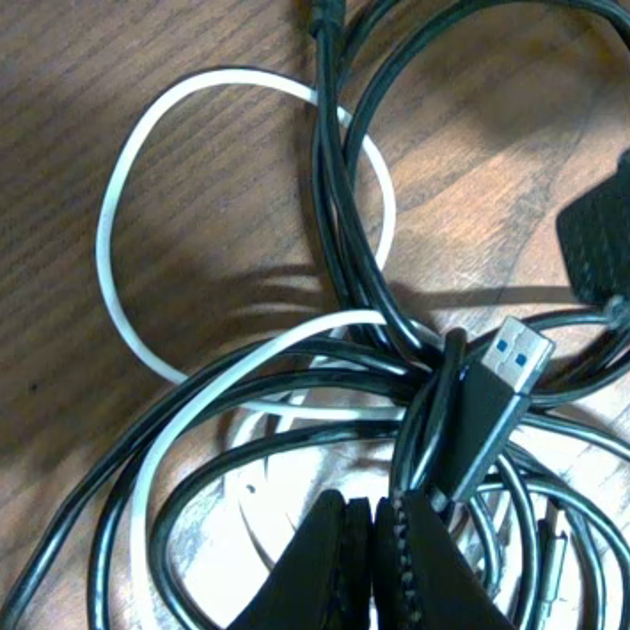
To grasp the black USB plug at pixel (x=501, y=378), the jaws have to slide right.
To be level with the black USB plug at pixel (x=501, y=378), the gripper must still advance 0.036 metres.
